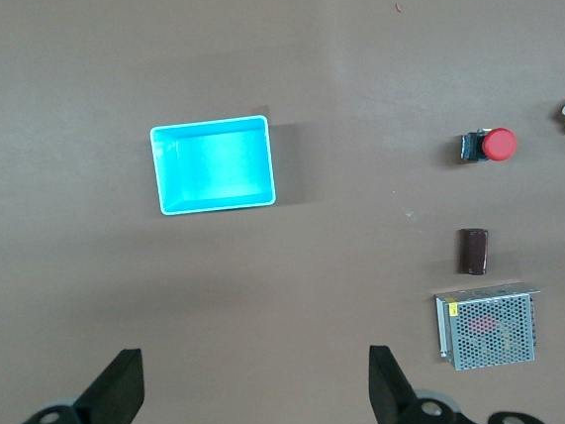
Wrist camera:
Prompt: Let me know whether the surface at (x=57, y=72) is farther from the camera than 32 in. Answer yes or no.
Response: No

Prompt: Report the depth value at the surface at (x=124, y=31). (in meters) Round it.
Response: 0.52 m

